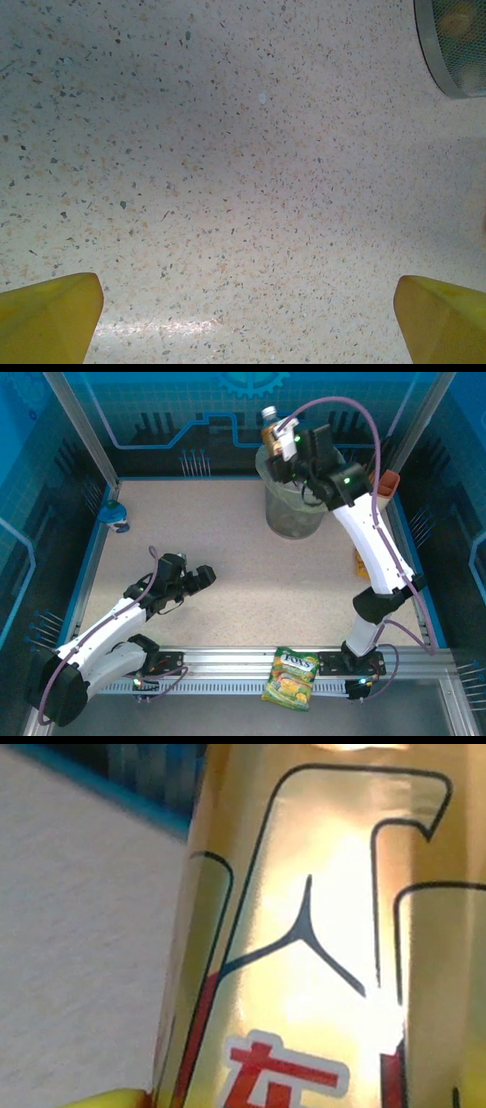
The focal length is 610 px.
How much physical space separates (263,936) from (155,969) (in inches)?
20.55

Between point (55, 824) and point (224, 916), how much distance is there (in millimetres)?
633

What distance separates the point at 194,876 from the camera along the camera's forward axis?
0.086 meters

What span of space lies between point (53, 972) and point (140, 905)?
103mm

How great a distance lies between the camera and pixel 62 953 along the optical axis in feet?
1.934

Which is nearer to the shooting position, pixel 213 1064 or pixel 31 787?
pixel 213 1064

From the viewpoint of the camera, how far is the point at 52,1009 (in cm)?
56.0

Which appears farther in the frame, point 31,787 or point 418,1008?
point 31,787

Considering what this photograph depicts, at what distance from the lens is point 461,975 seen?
6.8 cm

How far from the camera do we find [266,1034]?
0.073m

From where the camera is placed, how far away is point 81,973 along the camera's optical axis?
0.580 metres

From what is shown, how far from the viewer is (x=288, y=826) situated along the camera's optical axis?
7.5 centimetres

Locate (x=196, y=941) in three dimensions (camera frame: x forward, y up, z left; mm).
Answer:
(82, -2, 6)

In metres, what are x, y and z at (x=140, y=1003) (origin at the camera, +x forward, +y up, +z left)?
(0.569, -0.069, 0.090)

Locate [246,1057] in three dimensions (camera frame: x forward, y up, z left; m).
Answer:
(0.074, -0.016, -0.001)

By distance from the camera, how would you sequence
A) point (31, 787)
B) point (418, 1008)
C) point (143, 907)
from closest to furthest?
point (418, 1008)
point (143, 907)
point (31, 787)

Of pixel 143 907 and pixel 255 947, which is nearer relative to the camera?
pixel 255 947

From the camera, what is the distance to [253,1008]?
0.074 metres

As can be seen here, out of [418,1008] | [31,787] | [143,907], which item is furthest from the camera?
[31,787]

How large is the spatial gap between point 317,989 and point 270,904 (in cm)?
1.2

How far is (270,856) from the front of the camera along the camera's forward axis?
0.249 ft

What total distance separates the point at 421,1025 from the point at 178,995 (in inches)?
1.29
